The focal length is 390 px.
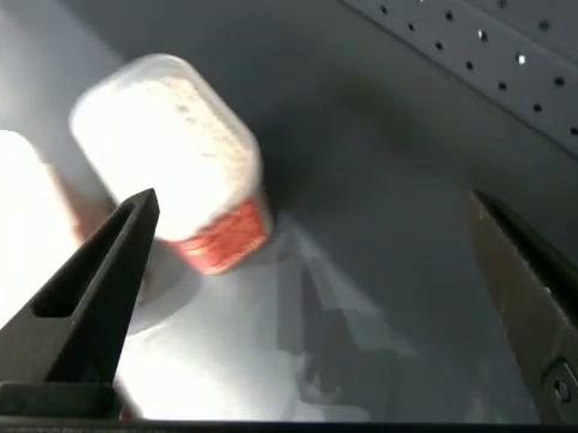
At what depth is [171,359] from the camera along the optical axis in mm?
213

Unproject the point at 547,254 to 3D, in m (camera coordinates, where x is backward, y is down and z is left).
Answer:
(-0.092, 0.009, -0.059)

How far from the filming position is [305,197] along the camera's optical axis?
246 mm

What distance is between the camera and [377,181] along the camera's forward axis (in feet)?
0.814

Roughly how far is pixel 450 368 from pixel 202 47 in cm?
28.5

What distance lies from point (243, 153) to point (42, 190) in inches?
3.45

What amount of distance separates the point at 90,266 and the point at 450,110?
9.76 inches

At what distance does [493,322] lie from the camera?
21.1 cm

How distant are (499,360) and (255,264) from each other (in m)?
0.137

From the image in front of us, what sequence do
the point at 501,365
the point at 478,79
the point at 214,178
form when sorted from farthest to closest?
the point at 478,79 → the point at 501,365 → the point at 214,178

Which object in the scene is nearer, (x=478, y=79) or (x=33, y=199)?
(x=33, y=199)

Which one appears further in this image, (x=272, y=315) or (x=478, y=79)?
(x=478, y=79)

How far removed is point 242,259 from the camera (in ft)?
0.763

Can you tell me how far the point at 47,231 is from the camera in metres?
0.156

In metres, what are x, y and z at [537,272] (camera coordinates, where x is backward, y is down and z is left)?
(-0.089, 0.012, -0.055)

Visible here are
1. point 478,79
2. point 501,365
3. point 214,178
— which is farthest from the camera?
point 478,79

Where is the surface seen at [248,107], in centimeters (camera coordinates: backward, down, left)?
(-28.7, -7.9, 3.0)

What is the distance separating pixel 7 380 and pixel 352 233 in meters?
0.191

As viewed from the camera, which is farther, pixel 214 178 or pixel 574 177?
pixel 574 177

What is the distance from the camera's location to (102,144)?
0.168m

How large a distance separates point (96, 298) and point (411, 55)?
278mm

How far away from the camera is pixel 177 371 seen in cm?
21.1

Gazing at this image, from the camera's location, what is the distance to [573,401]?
7.6 centimetres
